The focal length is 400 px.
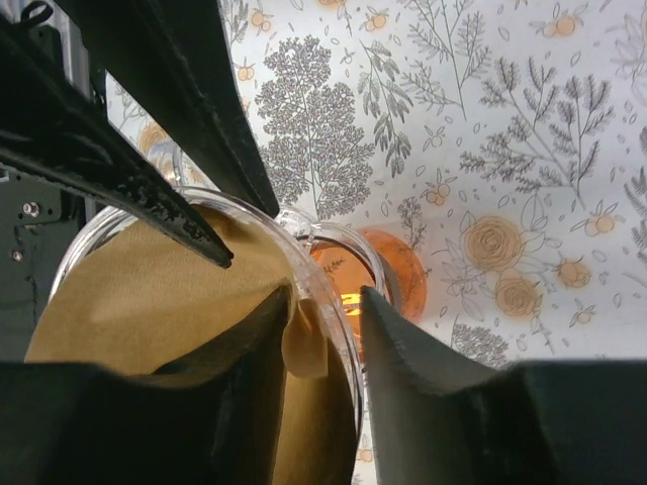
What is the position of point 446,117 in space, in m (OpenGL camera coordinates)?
(0.088, 0.095, -0.292)

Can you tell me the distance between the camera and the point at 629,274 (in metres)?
0.257

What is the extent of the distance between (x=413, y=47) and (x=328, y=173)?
4.51 inches

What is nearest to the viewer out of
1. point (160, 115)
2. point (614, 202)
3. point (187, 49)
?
point (187, 49)

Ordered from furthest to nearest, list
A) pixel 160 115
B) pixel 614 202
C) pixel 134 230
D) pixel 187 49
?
pixel 614 202 → pixel 134 230 → pixel 160 115 → pixel 187 49

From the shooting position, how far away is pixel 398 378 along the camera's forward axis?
0.066 m

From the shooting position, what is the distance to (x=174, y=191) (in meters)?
0.081

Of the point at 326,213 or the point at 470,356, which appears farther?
the point at 326,213

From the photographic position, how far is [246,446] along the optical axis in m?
0.066

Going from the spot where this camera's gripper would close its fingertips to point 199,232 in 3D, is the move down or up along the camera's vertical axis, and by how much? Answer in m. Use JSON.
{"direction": "up", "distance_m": 0.023}

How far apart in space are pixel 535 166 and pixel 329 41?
0.186 metres

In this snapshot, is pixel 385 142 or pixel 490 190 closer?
pixel 490 190

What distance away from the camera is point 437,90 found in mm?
294

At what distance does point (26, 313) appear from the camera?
40.3 cm

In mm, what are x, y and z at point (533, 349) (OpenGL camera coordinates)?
(143, -71, -273)

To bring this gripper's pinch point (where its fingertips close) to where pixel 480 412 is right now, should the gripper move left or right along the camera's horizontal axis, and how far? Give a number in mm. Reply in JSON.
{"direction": "right", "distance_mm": 16}

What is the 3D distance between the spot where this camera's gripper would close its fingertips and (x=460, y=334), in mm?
175

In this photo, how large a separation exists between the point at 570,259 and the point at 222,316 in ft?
0.811

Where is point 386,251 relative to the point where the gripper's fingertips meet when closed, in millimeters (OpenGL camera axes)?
(47, 16, -152)

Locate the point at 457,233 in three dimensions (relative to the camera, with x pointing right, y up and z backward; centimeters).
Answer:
(9.5, 0.9, -28.9)

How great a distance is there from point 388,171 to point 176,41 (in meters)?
0.250

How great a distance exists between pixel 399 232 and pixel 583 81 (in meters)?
0.161

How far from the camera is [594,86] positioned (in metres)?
0.264

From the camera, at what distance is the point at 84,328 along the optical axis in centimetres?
11.5

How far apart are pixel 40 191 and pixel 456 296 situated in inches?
15.99

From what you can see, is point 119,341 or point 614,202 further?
point 614,202

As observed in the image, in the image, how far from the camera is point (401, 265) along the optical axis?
0.299m
